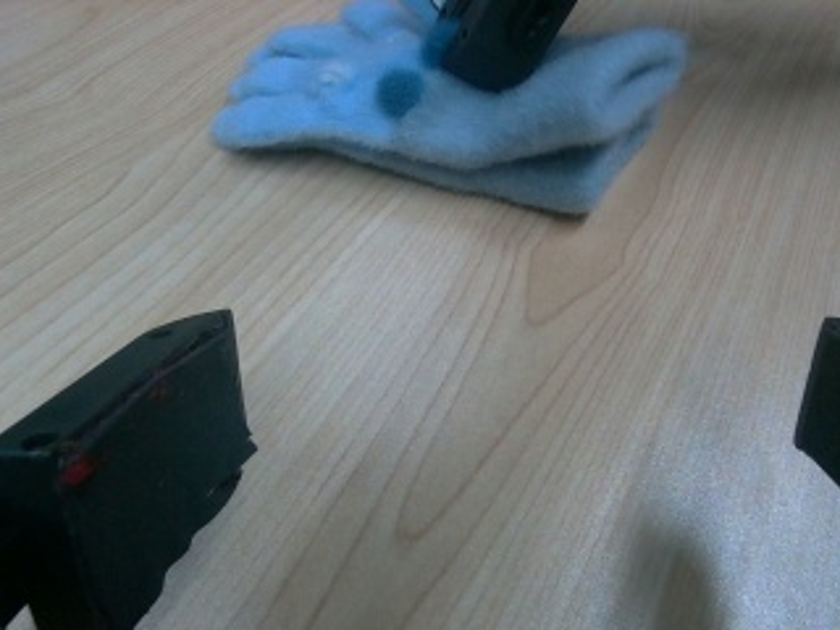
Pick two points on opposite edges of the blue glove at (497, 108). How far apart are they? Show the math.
True size ≈ 13.5 cm
Endpoints: (240, 80), (652, 126)
Size in pixels = sqrt((652 - 240)^2 + (126 - 80)^2) = 415 px
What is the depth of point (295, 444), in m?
0.12
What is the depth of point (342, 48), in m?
0.18
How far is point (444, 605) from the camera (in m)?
0.10
